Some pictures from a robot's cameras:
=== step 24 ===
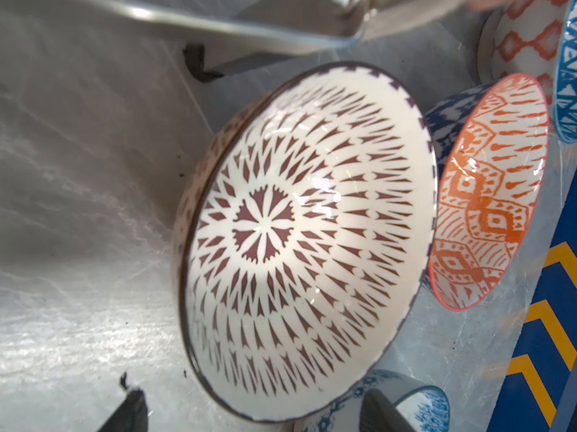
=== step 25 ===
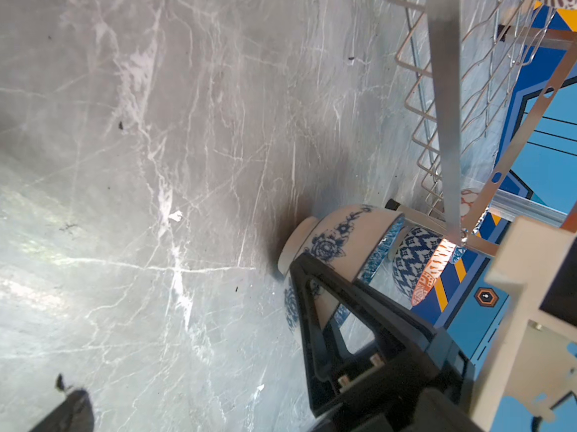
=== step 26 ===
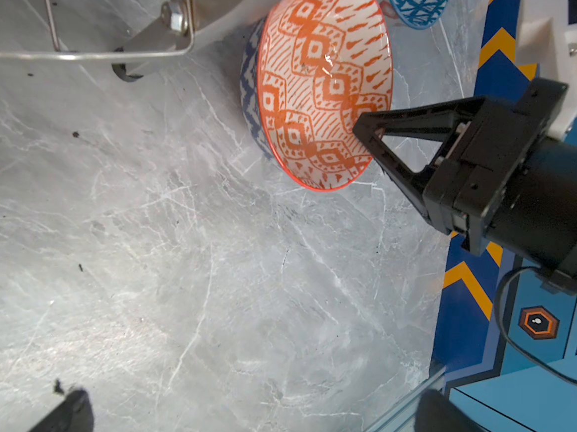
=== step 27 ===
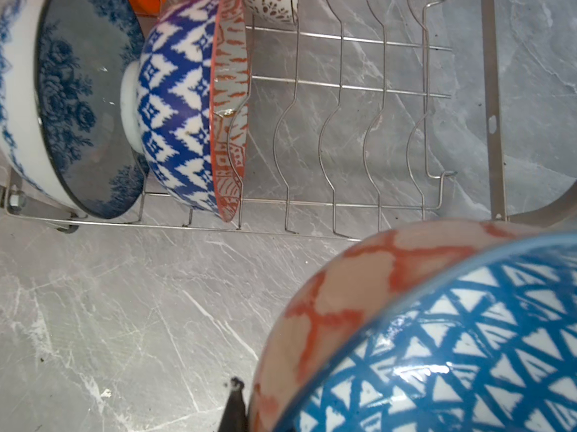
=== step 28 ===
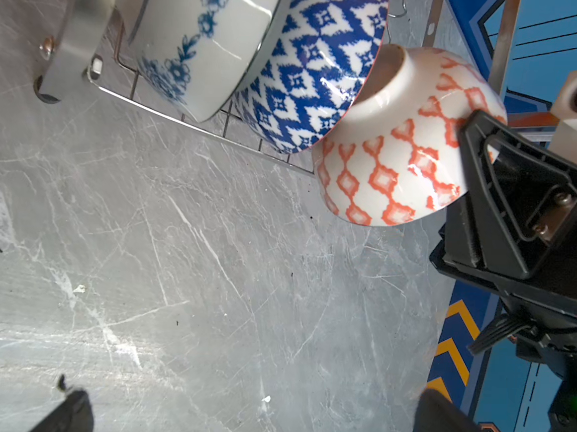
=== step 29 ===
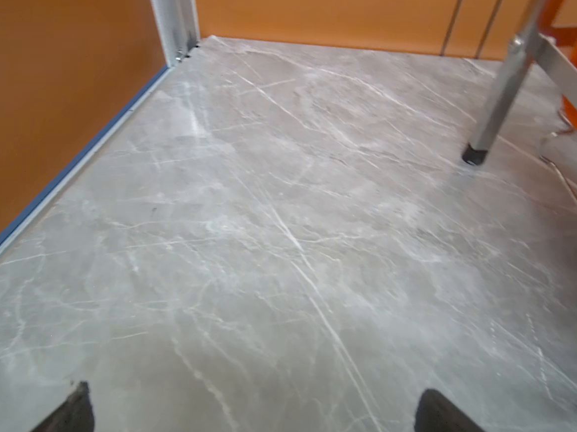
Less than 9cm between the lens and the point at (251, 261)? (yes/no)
No
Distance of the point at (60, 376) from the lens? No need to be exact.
Roughly 16cm
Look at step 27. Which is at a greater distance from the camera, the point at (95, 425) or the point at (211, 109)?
The point at (95, 425)
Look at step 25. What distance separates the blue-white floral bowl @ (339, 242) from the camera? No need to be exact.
Roughly 21cm
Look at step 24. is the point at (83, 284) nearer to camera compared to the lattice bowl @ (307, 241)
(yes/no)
Yes
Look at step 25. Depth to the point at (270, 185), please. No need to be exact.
Roughly 22cm
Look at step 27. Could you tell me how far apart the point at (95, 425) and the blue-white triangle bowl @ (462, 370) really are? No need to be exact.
Roughly 25cm
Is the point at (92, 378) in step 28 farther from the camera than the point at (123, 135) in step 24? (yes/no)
Yes
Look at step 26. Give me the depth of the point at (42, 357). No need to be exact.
Roughly 16cm
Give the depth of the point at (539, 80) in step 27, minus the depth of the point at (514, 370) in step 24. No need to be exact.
-19cm
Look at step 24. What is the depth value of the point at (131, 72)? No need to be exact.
Roughly 11cm
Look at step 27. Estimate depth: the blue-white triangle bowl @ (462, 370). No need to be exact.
Roughly 13cm
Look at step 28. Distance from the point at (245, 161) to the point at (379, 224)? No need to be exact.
Roughly 16cm
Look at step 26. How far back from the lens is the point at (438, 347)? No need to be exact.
Roughly 61cm
